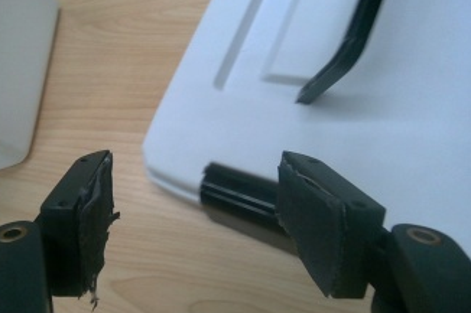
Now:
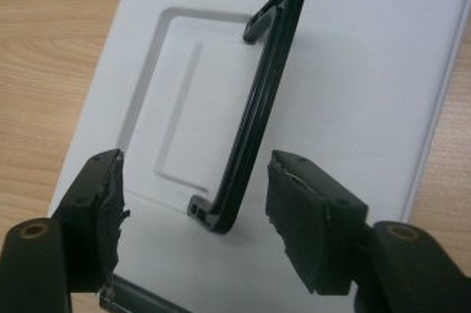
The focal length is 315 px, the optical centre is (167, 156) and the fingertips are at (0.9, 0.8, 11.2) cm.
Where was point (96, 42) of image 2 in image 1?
[200, 7]
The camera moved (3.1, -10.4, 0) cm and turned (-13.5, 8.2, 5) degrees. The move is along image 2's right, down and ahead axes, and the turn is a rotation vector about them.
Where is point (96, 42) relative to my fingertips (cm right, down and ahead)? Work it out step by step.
Match in image 1: (200, 7)
Lens distortion: small
Corrected for the turn = (200, 7) rotated by (13.5, -8.2, -5) degrees = (138, -98)
Shift in y = -98 - 42 = -140 px
Pixels from centre = -98 - 156 = -254 px
Depth = (focal length × move down - pixels from centre × move ahead) / shift = (315 × (-10.4) - (-254) × 0) / (-140) = (-3276 - 0) / (-140) = -3276 / (-140) = 23.4 cm
Right of the camera = (x - centre x) × depth / focal length = (96 - 167) × 23.4 / 315 = -5.3 cm
Down from the camera = (y - centre y) × depth / focal length = (42 - 156) × 23.4 / 315 = -8.5 cm
Offset = (right, down, depth) - fingertips = (-5.3, -8.5, 23.4) - (0.9, 0.8, 11.2) = (-6.2, -9.3, 12.2) cm
Between the fingers? no
